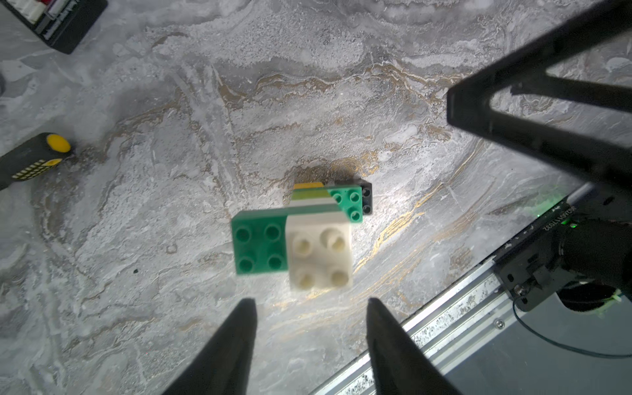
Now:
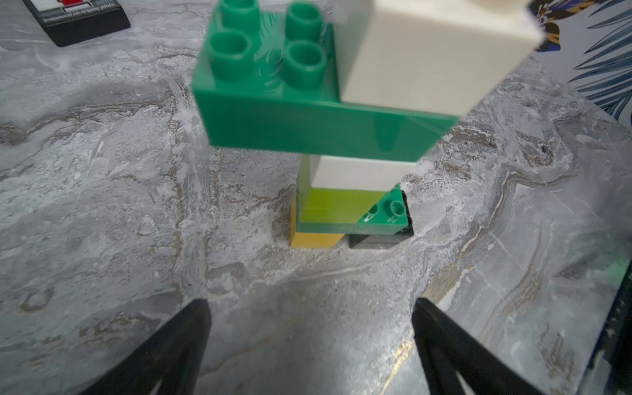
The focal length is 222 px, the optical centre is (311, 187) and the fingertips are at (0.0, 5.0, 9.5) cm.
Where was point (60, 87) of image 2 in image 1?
[98, 104]
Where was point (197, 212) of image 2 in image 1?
[233, 195]
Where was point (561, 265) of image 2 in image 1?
[497, 206]
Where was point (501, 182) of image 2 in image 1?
[478, 139]
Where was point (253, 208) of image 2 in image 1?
[268, 188]
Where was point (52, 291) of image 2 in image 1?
[176, 244]
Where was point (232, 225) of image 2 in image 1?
[257, 201]
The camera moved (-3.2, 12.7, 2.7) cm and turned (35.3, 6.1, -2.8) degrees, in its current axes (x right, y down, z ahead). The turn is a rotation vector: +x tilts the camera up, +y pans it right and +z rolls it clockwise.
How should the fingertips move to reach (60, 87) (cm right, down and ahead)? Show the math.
Same point in image 1: (98, 104)
Lens distortion: small
With the camera's turn undone = (98, 104) rotated by (-35.3, -6.1, 2.8) degrees = (62, 233)
Parallax in y = 233 − 87 = 146 px
Pixels from centre = 233 − 187 = 46 px
Depth = (focal length × move down − pixels from centre × move ahead) ÷ parallax = (222 × 12.7 − 46 × 2.7) ÷ 146 = (2819.4 − 124.2) ÷ 146 = 2695.2 ÷ 146 = 18.5 cm
Right of the camera ≈ -21.1 cm
Down from the camera ≈ -7.9 cm
From the fingertips = (right, down, depth) − fingertips = (-21.1, -7.9, 18.5) − (0.0, 5.0, 9.5) = (-21.1, -12.9, 9.0) cm
If I closed now, would that point be between the fingertips? no
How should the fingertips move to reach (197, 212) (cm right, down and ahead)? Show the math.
Same point in image 1: (233, 195)
Lens distortion: small
With the camera's turn undone = (233, 195) rotated by (-35.3, -6.1, 2.8) degrees = (176, 355)
Parallax in y = 355 − 212 = 143 px
Pixels from centre = 355 − 187 = 168 px
Depth = (focal length × move down − pixels from centre × move ahead) ÷ parallax = (222 × 12.7 − 168 × 2.7) ÷ 143 = (2819.4 − 453.6) ÷ 143 = 2365.8 ÷ 143 = 16.5 cm
Right of the camera ≈ -8.5 cm
Down from the camera ≈ 1.7 cm
From the fingertips = (right, down, depth) − fingertips = (-8.5, 1.7, 16.5) − (0.0, 5.0, 9.5) = (-8.5, -3.3, 7.0) cm
If I closed now, would that point be between the fingertips? no
